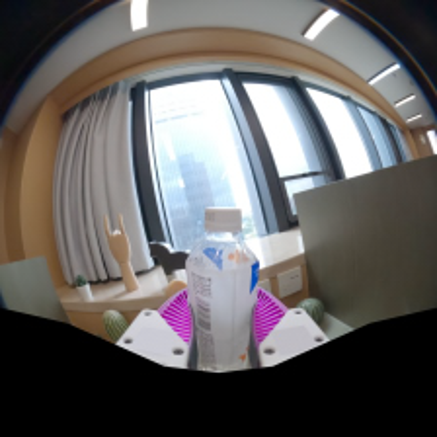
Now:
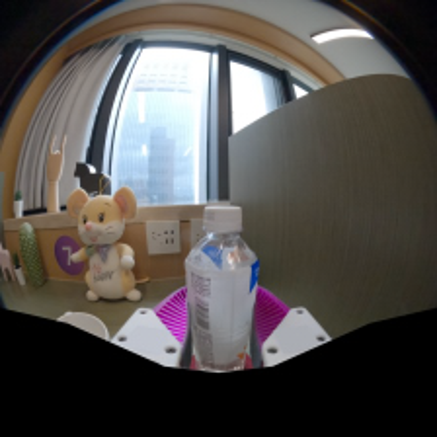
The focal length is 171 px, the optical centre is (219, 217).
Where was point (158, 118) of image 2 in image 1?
[199, 161]
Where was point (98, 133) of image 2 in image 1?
[144, 192]
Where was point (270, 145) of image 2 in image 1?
[338, 211]
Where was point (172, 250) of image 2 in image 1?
hidden
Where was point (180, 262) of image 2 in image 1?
hidden
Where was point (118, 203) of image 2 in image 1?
hidden
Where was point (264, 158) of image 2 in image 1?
[334, 221]
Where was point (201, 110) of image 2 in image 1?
[236, 143]
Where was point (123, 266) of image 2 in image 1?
hidden
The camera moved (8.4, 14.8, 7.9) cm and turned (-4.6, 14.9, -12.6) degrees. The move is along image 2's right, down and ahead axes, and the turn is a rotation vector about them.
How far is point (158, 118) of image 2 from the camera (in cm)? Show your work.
Match in image 1: (199, 161)
Lens distortion: too large to triangulate
Estimated depth: about 94.6 cm
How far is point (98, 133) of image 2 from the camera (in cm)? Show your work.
Match in image 1: (144, 192)
Lens distortion: too large to triangulate
Estimated depth: about 69.0 cm
